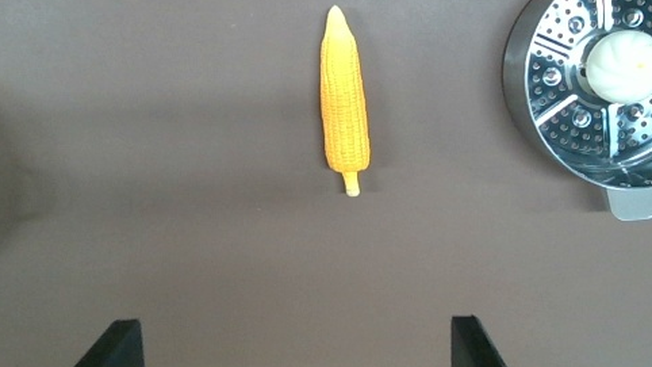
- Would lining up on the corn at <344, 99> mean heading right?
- Yep
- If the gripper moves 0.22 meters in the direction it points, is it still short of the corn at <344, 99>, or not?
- Yep
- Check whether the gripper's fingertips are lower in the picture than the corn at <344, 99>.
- Yep
